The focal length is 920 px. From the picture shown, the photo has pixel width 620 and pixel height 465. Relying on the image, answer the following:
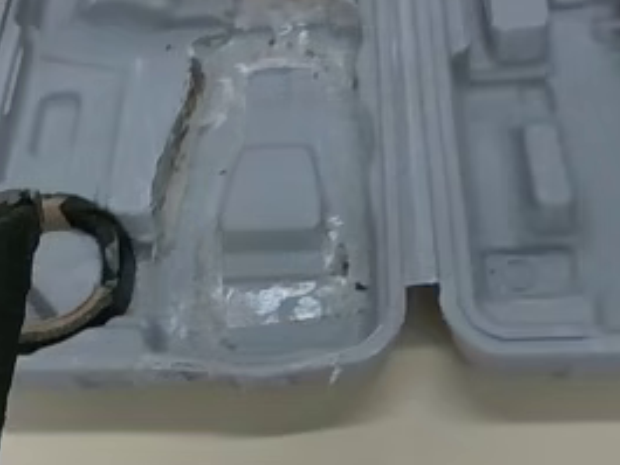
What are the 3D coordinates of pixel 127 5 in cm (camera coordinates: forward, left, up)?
(27.7, 5.6, 7.0)

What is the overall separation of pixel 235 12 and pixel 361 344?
0.391ft

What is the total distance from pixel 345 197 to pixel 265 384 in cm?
5.8

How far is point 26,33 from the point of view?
0.906 feet

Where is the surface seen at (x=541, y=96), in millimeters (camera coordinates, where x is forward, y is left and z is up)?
(251, -63, 37)

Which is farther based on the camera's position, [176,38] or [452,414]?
[176,38]

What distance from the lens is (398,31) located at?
0.26 metres

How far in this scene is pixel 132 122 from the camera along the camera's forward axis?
0.26 meters

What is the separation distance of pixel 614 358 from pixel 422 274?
4.5cm

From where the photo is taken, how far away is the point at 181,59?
27.2 cm

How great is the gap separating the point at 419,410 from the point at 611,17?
12.5cm

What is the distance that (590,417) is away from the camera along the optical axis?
0.22 meters

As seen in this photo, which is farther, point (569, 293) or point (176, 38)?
point (176, 38)

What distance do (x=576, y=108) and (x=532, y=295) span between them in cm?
6.1

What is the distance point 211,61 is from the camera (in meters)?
0.27

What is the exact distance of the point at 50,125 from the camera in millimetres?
262

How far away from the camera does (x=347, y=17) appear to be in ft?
0.90

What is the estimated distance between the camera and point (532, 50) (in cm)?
25.3

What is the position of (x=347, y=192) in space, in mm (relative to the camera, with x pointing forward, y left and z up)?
(244, -10, 11)

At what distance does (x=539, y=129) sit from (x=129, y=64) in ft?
0.40
